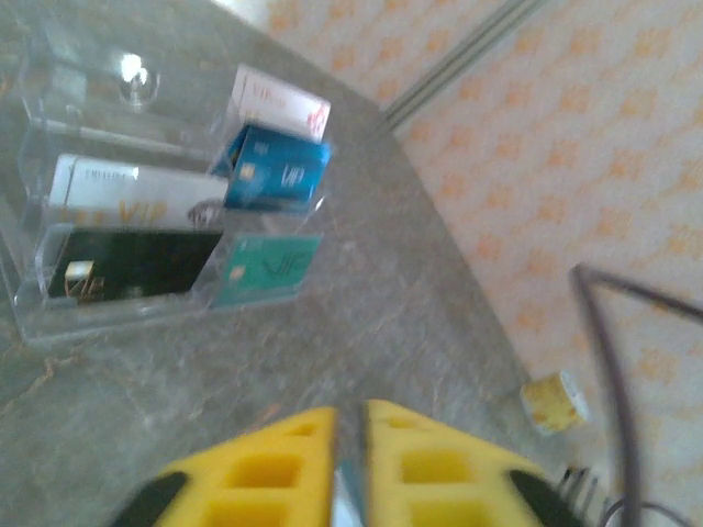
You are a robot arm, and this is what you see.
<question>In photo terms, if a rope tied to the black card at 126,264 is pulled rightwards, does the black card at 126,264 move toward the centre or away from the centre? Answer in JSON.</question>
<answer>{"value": "toward the centre"}</answer>
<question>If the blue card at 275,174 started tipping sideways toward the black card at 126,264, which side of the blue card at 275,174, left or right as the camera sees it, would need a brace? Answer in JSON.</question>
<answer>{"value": "left"}</answer>
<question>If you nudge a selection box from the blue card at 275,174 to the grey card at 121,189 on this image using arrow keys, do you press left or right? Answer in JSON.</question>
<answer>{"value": "left"}</answer>
